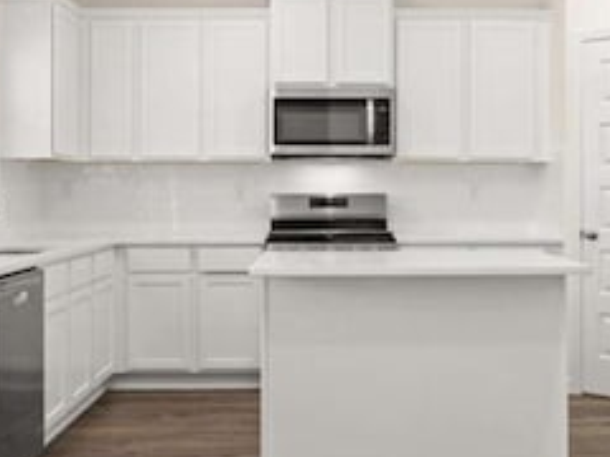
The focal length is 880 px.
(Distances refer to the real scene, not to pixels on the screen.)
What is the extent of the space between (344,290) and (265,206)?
8.09ft

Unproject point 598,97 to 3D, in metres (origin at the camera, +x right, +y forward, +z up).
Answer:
(1.79, 5.28, 0.80)

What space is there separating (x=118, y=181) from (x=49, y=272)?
190 cm

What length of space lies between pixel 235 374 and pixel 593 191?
2.50m

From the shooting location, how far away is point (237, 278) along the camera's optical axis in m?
5.60

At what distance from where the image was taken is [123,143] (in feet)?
19.2

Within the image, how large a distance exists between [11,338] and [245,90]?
2629 millimetres

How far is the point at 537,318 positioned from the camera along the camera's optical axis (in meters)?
3.71

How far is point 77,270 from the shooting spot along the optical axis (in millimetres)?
4772

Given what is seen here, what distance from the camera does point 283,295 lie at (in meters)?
3.74

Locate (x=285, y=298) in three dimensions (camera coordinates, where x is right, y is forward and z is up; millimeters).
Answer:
(-77, 3732, -290)

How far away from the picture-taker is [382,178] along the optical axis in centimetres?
609

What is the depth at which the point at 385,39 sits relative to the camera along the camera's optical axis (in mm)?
5633

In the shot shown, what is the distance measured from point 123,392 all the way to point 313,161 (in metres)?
1.95

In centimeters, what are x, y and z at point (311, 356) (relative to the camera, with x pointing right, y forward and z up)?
(3, 374, -54)

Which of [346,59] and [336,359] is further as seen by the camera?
[346,59]

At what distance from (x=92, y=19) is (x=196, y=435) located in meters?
2.86

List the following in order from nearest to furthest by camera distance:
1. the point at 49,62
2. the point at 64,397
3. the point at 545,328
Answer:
the point at 545,328, the point at 64,397, the point at 49,62

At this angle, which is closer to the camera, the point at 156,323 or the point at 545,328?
the point at 545,328

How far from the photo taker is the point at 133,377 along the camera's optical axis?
572 cm

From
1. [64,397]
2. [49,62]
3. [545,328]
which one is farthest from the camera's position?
[49,62]

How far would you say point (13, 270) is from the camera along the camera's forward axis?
3716 mm
